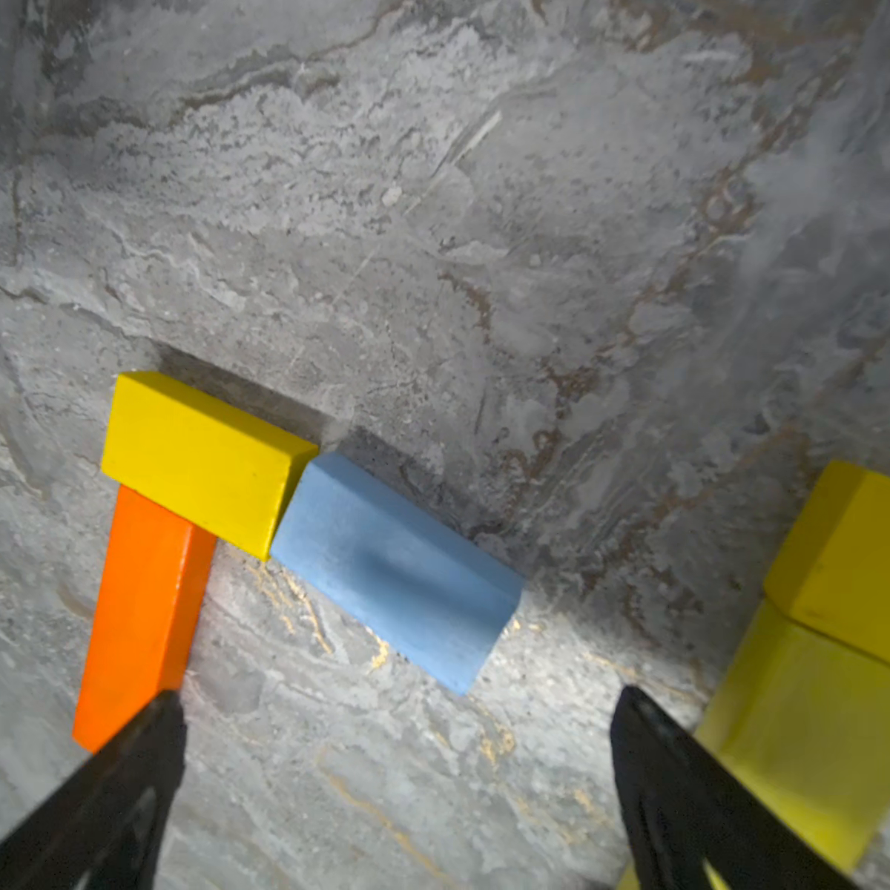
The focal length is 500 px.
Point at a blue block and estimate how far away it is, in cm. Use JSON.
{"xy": [397, 569], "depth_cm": 12.1}
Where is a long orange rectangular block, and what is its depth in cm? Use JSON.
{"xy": [160, 548], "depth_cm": 14.6}
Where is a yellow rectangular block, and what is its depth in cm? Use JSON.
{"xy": [210, 461], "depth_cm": 13.5}
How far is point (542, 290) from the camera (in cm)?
12.1
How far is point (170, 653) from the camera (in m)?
0.15
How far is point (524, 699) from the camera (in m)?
0.13
